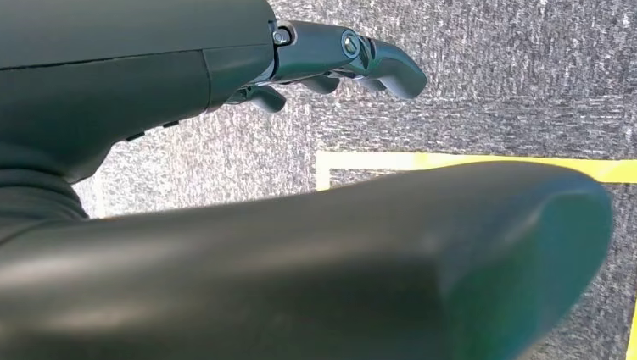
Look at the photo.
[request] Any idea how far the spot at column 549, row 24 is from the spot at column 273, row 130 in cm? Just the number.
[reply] 33.2
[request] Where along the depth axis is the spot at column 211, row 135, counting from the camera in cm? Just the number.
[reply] 56.3
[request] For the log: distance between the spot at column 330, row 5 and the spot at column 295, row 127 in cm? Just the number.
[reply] 15.5
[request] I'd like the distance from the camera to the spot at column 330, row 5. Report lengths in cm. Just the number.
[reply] 44.6
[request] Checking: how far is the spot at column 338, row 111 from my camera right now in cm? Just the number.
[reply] 45.3
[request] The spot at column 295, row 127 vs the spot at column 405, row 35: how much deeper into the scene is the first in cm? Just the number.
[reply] 8.1
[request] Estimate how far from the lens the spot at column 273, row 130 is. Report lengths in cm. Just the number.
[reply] 50.4
